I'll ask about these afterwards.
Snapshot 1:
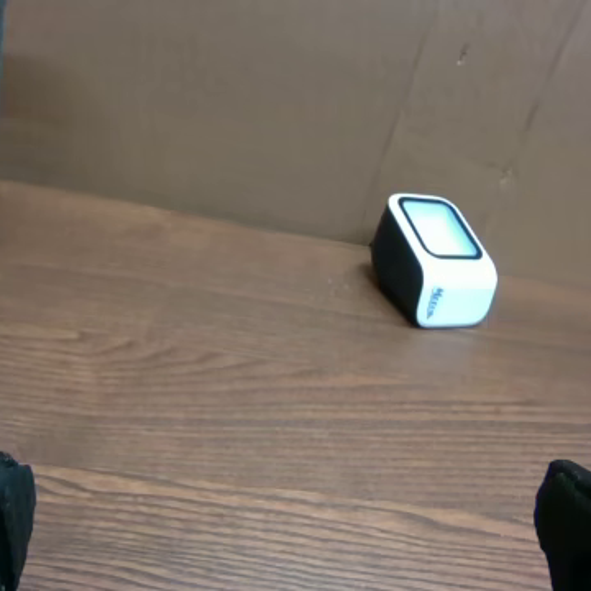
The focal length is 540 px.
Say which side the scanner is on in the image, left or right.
right
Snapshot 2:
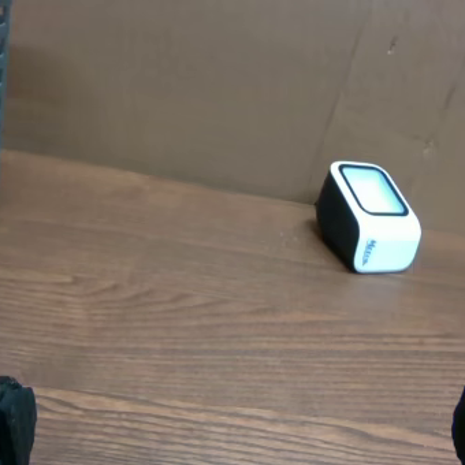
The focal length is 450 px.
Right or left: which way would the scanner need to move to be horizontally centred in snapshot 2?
left
